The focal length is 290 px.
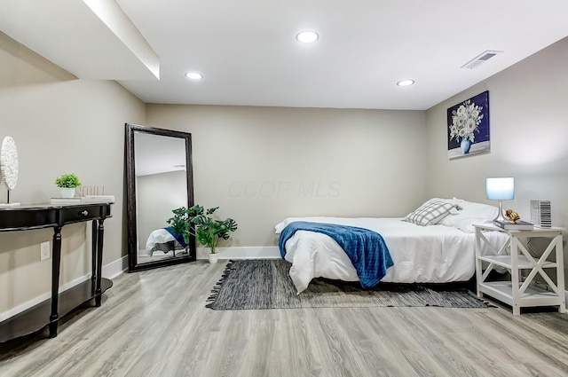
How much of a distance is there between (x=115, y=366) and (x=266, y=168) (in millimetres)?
3310

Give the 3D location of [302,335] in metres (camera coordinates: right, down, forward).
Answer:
(0.13, 1.05, 2.06)

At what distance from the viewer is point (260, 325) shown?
2211mm

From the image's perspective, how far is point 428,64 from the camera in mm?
3068

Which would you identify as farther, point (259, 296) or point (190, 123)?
point (190, 123)

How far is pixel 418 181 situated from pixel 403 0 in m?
3.37

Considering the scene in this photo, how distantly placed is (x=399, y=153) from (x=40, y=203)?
469 cm

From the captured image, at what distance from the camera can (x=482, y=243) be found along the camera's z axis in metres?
2.95

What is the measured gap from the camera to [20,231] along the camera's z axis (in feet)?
7.22

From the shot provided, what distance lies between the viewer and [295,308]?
2.55 meters

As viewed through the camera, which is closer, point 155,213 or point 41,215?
point 41,215

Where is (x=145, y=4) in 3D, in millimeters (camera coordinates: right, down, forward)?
(-992, -1313, 2061)

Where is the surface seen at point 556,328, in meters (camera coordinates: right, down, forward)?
(2.02, 1.04, 2.14)

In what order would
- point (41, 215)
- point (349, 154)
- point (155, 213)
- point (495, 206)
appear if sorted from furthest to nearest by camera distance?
point (349, 154) → point (155, 213) → point (495, 206) → point (41, 215)

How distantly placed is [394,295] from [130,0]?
3.32 meters

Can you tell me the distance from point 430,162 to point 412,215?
4.23 feet

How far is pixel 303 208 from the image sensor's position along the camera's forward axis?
4.67 m

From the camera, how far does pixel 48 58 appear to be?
96.7 inches

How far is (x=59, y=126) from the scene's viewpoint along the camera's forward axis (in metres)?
2.60

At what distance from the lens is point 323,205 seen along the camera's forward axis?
15.4 feet

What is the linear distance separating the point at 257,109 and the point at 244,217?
1743mm

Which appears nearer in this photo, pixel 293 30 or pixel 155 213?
pixel 293 30

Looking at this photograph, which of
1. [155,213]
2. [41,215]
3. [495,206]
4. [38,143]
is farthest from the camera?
[155,213]
